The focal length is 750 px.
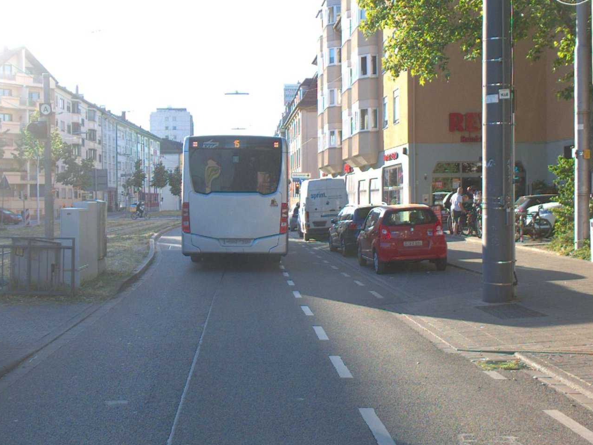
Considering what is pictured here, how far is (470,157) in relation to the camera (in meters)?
34.9

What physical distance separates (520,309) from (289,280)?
6003 millimetres

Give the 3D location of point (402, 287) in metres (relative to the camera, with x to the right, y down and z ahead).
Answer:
(1.99, 1.15, 14.30)

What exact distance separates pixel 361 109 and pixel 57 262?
3131cm

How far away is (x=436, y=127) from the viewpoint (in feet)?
114

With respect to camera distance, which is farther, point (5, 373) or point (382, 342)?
point (382, 342)

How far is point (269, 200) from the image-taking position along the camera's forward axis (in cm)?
1729

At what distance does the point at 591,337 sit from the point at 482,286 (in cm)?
509

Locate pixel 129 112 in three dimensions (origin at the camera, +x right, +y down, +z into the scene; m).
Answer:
(-8.17, -5.12, 36.41)

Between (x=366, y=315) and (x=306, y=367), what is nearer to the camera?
(x=306, y=367)

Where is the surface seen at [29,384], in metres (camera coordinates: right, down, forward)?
(-2.29, 1.32, 6.39)

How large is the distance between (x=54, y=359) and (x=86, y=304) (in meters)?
3.92

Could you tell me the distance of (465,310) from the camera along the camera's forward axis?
10.8 m

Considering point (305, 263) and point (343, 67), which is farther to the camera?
point (343, 67)

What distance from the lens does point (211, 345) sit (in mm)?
8241

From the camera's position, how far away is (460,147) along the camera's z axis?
34.9 meters

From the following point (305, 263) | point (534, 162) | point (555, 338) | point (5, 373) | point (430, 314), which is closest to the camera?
point (5, 373)

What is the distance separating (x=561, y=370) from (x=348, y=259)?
14121mm

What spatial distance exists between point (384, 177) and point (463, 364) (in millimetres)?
33402

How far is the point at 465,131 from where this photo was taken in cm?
3485

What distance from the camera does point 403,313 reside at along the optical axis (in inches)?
436

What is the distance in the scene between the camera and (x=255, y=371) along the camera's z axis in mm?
7095

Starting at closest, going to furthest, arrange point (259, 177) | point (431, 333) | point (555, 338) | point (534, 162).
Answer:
1. point (555, 338)
2. point (431, 333)
3. point (259, 177)
4. point (534, 162)
